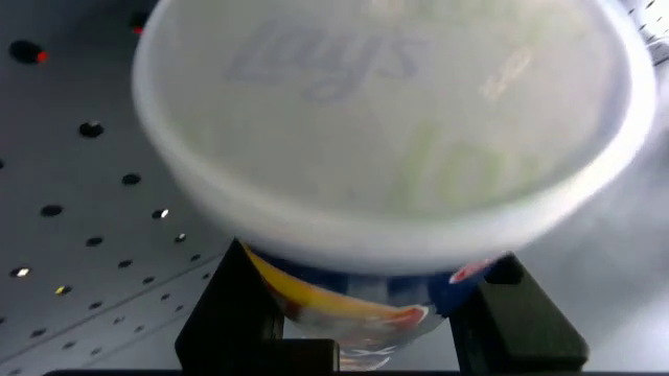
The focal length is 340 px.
**Is the surface at [665, 164] at a shallower depth than the surface at [656, 314]? (Y/N)**
N

**What's the distance between the surface at [640, 336] and the surface at [167, 313]? No need to be exact. Don't use digits.**
Thirty-one centimetres

**The surface at [653, 257] is how far from the camera? No need to be exact. Don't use digits.**
Twenty-six centimetres

**Which of the two, the surface at [640, 336] or the surface at [581, 252], is further from the camera?**
The surface at [581, 252]

**Estimate how far from the lens the surface at [56, 360] is. No need to be exact. Don't use digits.**
Twenty centimetres

